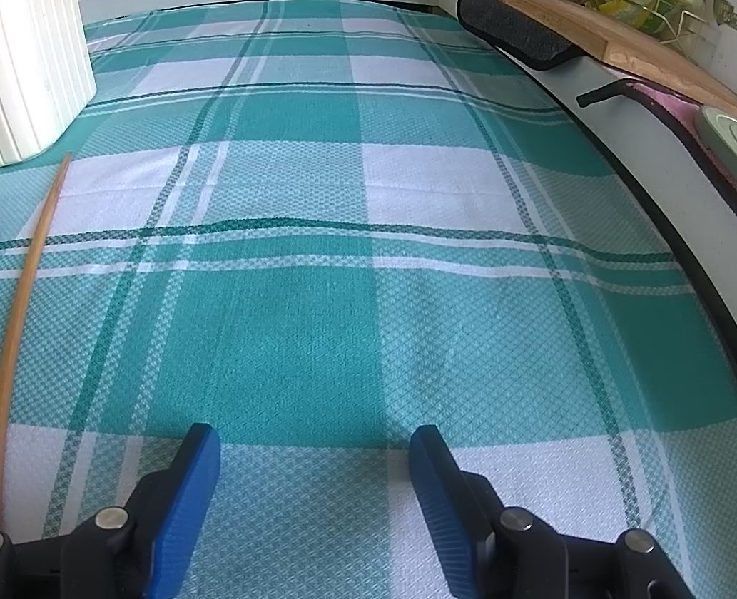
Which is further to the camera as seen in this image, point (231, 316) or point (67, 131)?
point (67, 131)

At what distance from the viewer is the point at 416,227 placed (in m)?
0.190

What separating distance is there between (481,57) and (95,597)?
494mm

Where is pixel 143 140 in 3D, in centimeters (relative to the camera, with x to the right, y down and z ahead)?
(-13.4, -9.9, 23.0)

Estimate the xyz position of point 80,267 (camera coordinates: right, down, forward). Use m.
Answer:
(-0.121, -0.015, 0.157)

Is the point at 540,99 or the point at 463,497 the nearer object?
the point at 463,497

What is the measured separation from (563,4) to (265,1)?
39.6cm

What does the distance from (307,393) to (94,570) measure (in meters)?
0.085

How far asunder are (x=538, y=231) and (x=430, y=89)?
0.555 ft

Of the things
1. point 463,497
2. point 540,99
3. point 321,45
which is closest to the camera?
point 463,497

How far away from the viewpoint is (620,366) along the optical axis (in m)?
0.150

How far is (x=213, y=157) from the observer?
21.8cm

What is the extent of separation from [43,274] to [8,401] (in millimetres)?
65

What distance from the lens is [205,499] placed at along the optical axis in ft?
0.310

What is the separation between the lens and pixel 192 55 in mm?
348

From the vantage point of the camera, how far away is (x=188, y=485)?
0.273ft

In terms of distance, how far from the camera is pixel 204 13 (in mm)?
471

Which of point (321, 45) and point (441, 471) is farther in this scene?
point (321, 45)

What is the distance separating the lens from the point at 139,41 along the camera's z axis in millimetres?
397

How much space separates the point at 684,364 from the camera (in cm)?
15.5

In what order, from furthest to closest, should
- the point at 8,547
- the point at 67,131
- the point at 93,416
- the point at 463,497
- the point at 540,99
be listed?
the point at 540,99
the point at 67,131
the point at 93,416
the point at 463,497
the point at 8,547

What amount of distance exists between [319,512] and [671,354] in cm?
16.0

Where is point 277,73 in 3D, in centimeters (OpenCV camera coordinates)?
(-6.8, -18.2, 31.2)
